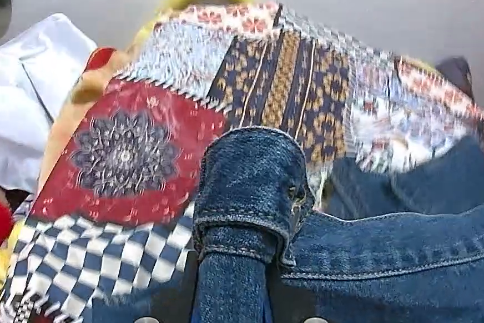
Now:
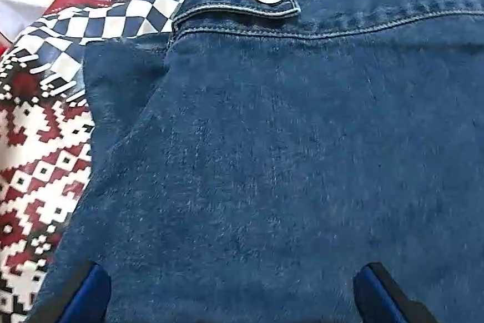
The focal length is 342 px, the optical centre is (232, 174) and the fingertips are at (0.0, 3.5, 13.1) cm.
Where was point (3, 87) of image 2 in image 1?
out of view
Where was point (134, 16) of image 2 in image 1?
[129, 263]
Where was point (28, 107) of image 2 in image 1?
out of view
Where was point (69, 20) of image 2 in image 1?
[68, 246]
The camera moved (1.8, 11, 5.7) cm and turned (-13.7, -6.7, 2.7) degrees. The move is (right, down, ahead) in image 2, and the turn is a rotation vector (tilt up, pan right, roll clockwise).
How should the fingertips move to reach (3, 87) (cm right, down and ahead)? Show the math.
Match in image 1: out of view, so can't triangulate
Estimated depth ≈ 15.4 cm
Right of the camera ≈ -12.7 cm
Down from the camera ≈ -4.9 cm
From the fingertips = (right, down, depth) − fingertips = (-12.7, -4.9, 15.4) − (0.0, 3.5, 13.1) = (-12.7, -8.4, 2.3) cm
Between the fingers? no
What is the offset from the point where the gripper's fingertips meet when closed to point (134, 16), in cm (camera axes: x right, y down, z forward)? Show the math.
Match in image 1: (129, 263)
Lens distortion: too large to triangulate
Estimated depth ≈ 19.7 cm
Right of the camera ≈ -6.3 cm
Down from the camera ≈ -10.2 cm
From the fingertips = (right, down, depth) − fingertips = (-6.3, -10.2, 19.7) − (0.0, 3.5, 13.1) = (-6.3, -13.7, 6.6) cm
Between the fingers? no
